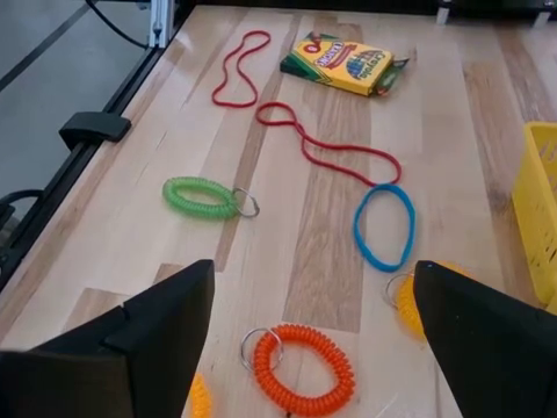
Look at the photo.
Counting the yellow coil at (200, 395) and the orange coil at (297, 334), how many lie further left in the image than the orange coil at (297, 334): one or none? one
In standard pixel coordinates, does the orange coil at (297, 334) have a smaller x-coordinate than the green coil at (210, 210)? no
